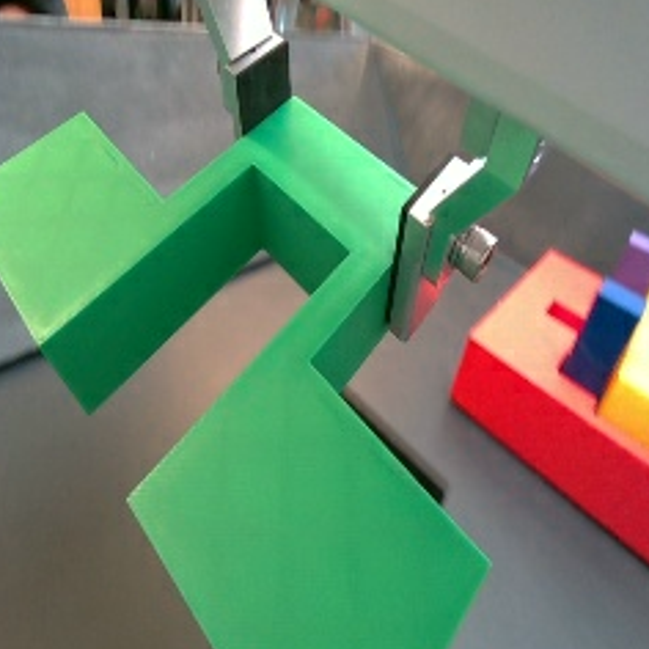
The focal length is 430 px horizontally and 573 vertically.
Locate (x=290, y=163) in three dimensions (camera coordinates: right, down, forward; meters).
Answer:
(-0.012, -0.041, 0.146)

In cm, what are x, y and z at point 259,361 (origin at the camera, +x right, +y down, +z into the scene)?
(-1.7, 0.7, 11.1)

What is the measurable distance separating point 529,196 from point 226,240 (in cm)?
54.6

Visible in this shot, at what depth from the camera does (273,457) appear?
10.0 cm

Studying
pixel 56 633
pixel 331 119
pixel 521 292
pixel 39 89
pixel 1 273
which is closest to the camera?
pixel 1 273

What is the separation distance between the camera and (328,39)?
2.006 ft

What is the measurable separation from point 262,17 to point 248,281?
30.9 centimetres

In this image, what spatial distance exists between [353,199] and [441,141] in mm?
563

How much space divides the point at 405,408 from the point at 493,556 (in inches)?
4.32

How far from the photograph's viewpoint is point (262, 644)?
0.084 m

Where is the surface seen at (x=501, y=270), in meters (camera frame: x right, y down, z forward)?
(0.237, -0.054, 0.581)

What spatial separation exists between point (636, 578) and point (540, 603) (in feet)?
0.271

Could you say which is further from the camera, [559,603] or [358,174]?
[559,603]

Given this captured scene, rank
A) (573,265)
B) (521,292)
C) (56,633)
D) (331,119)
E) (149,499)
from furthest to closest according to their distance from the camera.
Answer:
(331,119), (573,265), (521,292), (56,633), (149,499)

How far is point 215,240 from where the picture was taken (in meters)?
0.146

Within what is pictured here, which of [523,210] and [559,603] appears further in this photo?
[523,210]

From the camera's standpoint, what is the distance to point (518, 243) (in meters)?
0.601

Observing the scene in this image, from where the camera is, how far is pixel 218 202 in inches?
5.55

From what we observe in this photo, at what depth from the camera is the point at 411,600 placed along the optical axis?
0.285 feet

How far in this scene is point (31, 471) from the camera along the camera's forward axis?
0.259 m

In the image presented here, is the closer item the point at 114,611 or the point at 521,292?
the point at 114,611

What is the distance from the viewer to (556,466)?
0.331m

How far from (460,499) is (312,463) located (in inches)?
9.72
